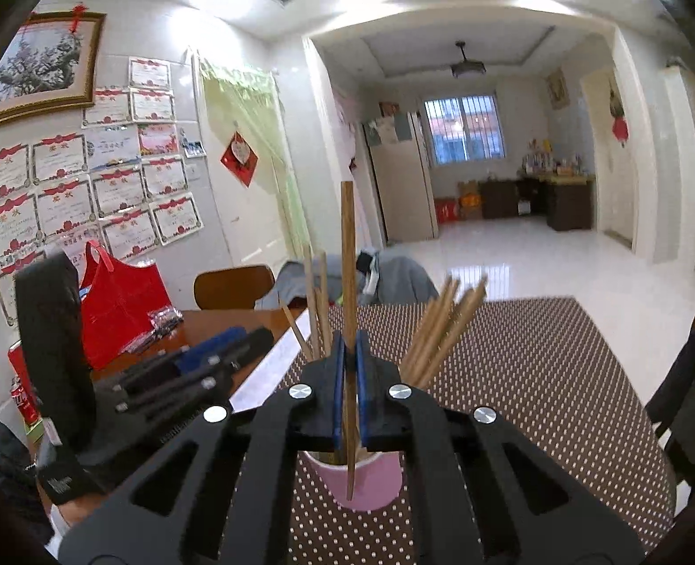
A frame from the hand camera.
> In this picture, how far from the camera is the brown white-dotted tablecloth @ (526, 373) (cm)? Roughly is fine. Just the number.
32
